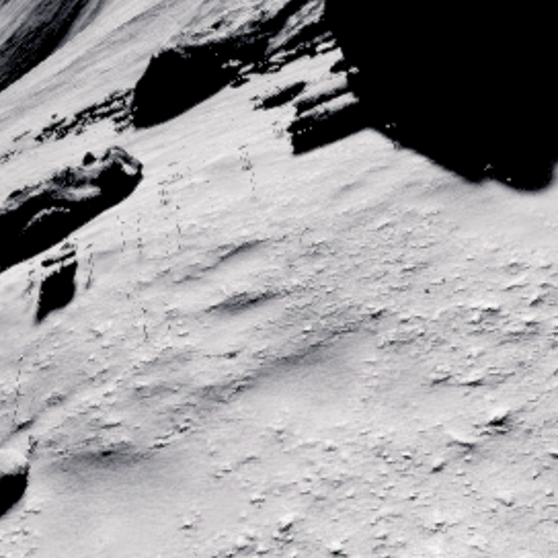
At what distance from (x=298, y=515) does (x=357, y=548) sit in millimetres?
413

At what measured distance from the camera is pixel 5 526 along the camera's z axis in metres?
4.48

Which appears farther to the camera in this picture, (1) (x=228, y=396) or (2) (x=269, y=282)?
(2) (x=269, y=282)

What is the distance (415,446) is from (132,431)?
83.1 inches

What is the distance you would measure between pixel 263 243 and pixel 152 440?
2802 millimetres

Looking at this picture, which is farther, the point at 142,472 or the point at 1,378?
the point at 1,378

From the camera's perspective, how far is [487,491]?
12.1ft

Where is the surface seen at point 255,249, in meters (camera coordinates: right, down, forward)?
(-0.30, -0.30, 6.92)

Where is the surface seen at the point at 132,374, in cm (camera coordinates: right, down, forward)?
(-131, 84, 561)

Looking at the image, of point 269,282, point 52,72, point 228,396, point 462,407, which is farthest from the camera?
point 52,72

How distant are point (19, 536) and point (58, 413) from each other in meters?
1.37

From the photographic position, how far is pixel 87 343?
6.36 m

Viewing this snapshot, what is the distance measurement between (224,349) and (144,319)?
4.15 feet

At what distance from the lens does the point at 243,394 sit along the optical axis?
4934mm

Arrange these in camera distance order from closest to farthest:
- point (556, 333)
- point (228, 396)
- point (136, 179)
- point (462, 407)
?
1. point (462, 407)
2. point (556, 333)
3. point (228, 396)
4. point (136, 179)

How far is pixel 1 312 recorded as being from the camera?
26.1ft

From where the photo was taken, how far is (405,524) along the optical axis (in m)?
3.63

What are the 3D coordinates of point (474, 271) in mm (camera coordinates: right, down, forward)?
(1422, -41, 5417)

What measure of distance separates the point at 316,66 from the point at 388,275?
12.9 meters

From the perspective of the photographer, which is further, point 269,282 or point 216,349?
point 269,282

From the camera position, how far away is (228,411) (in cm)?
481

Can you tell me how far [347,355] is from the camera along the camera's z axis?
4984mm

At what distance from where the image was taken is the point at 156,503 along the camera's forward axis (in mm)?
4234
